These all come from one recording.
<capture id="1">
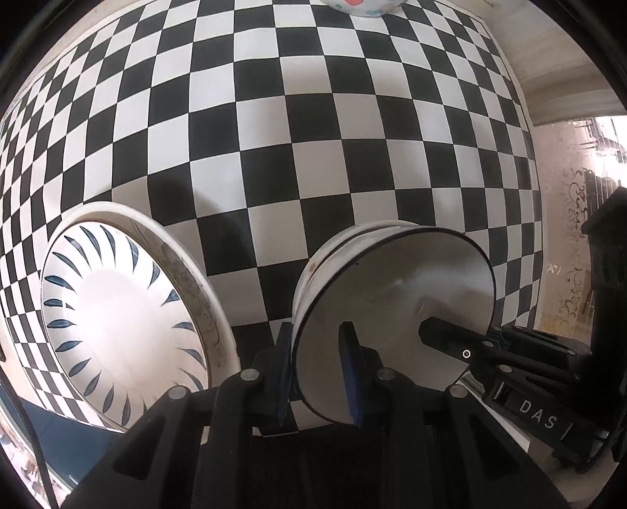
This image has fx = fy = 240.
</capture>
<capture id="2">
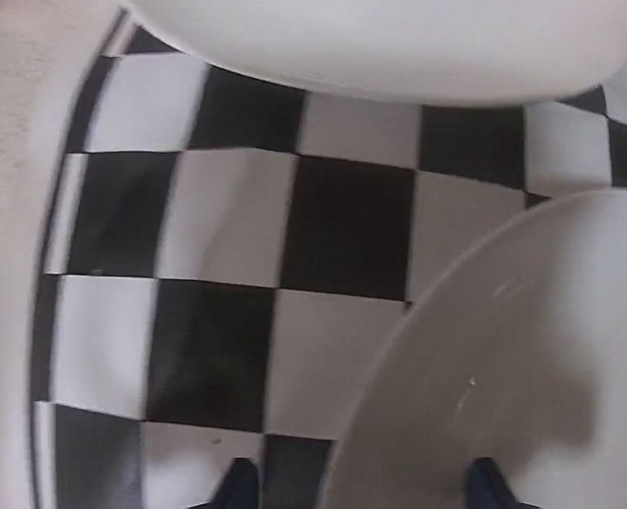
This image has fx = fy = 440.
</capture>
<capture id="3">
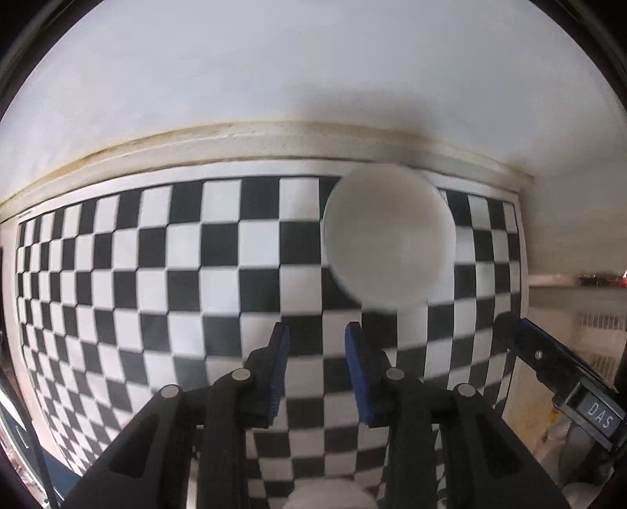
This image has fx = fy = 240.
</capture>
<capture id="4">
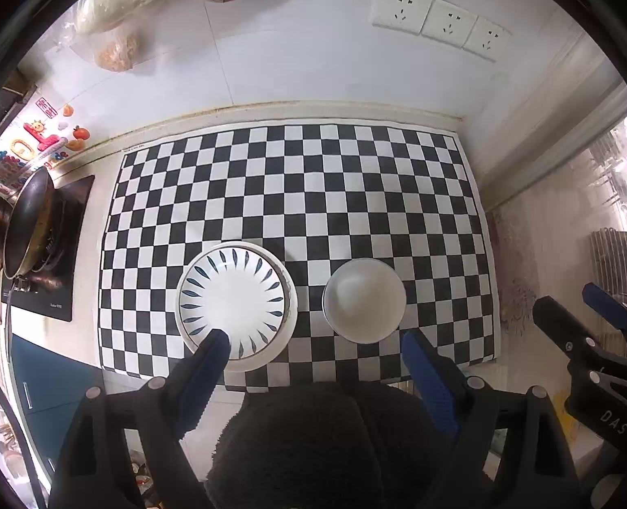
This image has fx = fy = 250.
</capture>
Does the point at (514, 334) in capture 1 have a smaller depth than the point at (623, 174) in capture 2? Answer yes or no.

yes

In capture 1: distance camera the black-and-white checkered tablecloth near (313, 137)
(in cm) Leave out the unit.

16.3

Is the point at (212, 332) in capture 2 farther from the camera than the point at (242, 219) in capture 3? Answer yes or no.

no

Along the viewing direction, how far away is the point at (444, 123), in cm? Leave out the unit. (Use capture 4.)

49.4

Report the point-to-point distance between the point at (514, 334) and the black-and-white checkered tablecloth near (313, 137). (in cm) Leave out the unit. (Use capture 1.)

19.8

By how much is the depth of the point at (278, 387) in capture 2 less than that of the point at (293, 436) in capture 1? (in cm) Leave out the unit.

5.6

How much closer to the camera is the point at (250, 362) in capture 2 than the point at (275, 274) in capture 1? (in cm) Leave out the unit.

2.5

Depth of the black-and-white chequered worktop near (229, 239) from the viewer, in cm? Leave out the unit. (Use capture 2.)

15.9

